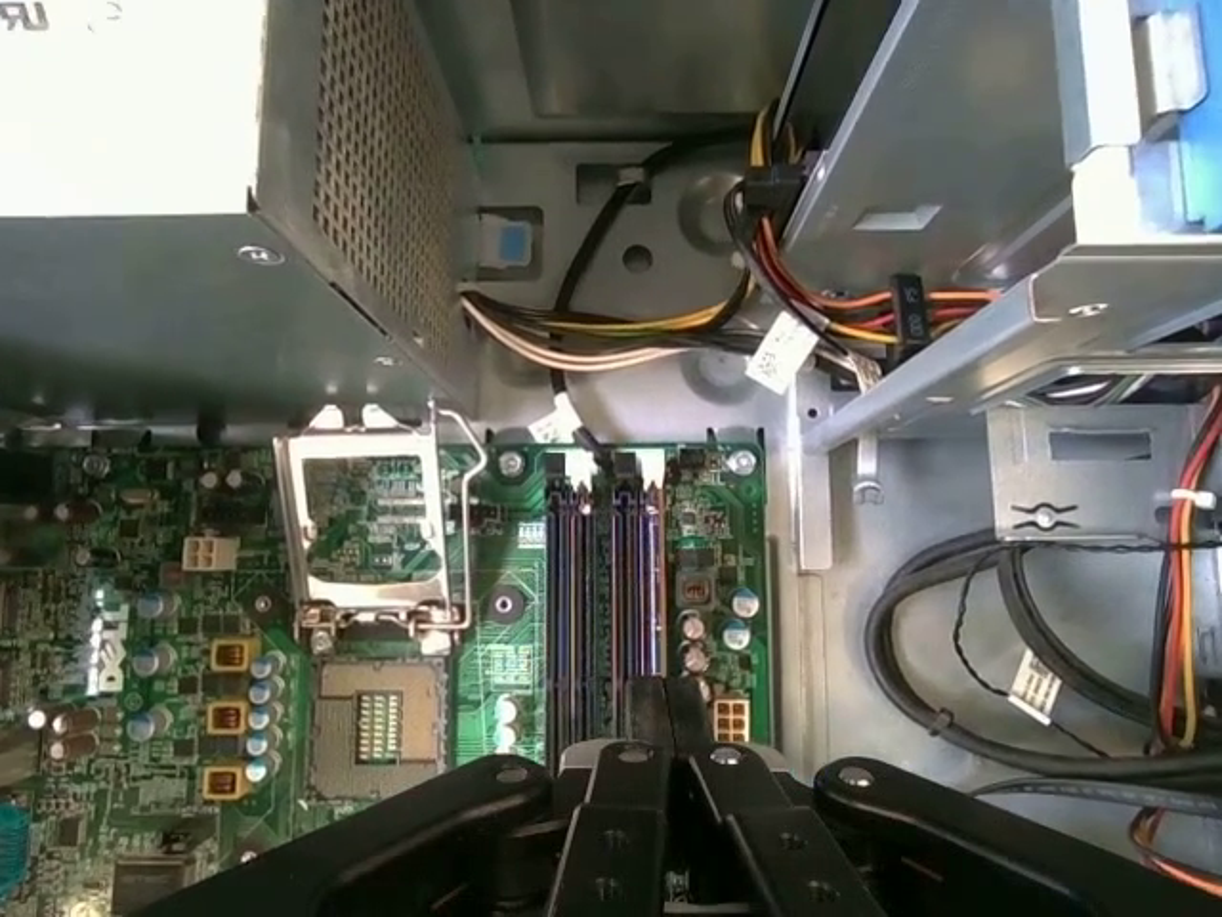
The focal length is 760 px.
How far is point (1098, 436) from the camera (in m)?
0.193
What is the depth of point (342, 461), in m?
0.235
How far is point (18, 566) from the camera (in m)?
0.231
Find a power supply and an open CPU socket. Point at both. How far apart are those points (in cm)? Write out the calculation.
Power supply: at (212, 213), depth ≈ 9.8 cm
Open CPU socket: at (373, 719), depth ≈ 22.6 cm
Difference across the image ≈ 11.1 cm
Depth difference = 22.6 - 9.8 = 12.8 cm
Distance = √(difference across the image² + depth difference²) = √(11.1² + 12.8²) = 16.9 cm
